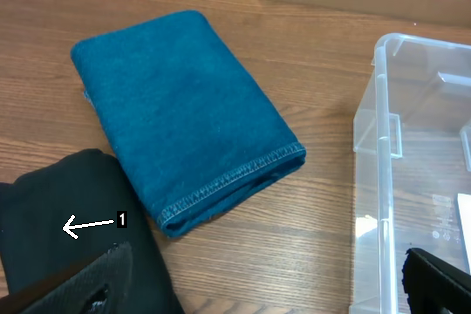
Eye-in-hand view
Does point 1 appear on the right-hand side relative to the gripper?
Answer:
no
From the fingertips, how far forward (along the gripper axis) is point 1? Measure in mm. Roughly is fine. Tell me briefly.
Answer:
Looks like 158 millimeters.
